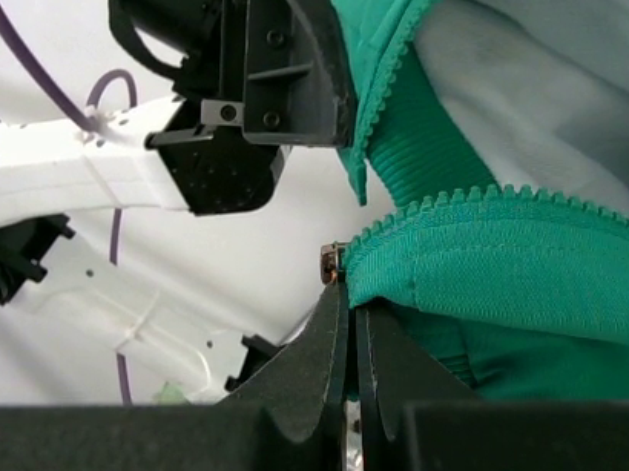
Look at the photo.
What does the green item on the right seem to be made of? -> Fabric
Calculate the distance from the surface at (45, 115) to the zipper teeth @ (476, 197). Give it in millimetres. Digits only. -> 792
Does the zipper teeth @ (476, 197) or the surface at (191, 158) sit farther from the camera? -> surface at (191, 158)
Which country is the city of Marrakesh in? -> Morocco
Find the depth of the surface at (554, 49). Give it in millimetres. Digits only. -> 165
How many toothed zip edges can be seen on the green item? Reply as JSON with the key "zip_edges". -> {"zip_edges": 2}
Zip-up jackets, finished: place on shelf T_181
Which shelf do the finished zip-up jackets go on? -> Shelf T_181
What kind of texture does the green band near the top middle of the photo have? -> It has fine parallel ribs running along it.
